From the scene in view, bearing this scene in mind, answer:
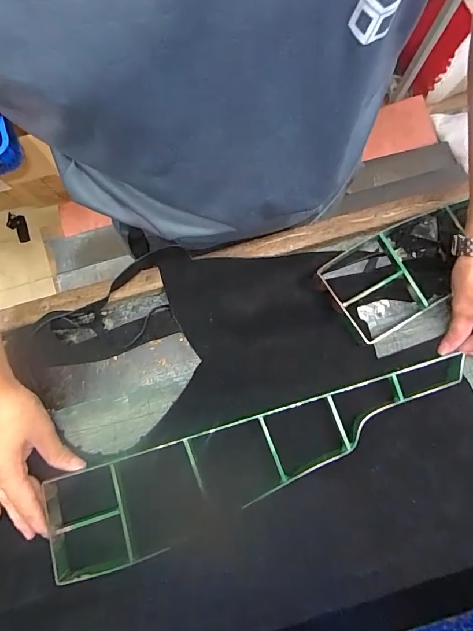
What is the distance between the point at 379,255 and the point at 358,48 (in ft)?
1.04

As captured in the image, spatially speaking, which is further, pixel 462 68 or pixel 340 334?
pixel 462 68

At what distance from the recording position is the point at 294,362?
18.32 inches

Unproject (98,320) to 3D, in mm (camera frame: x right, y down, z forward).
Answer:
(-177, 7, 484)

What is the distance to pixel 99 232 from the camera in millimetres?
1437

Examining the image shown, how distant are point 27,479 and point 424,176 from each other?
69.35 inches

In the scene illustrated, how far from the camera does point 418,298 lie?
443mm

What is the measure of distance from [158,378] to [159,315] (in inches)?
3.16

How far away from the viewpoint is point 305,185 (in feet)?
1.09

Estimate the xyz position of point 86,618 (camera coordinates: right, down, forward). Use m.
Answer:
(-0.166, 0.335, 0.419)

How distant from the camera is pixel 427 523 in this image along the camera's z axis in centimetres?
43.1

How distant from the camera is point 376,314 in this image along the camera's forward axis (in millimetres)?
489

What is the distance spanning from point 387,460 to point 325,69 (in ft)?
1.32

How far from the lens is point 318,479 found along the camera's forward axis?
1.445 feet

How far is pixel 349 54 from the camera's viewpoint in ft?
0.70

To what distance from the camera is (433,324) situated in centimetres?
46.4

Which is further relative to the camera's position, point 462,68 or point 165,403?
point 462,68

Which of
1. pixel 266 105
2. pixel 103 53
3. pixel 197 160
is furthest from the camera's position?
pixel 197 160

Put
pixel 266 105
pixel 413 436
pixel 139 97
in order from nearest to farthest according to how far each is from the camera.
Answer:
pixel 139 97
pixel 266 105
pixel 413 436

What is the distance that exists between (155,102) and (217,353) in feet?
1.00

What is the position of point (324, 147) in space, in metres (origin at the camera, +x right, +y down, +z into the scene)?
(0.067, -0.127, 0.288)

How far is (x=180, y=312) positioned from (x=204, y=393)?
0.343 feet

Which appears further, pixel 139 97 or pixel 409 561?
pixel 409 561
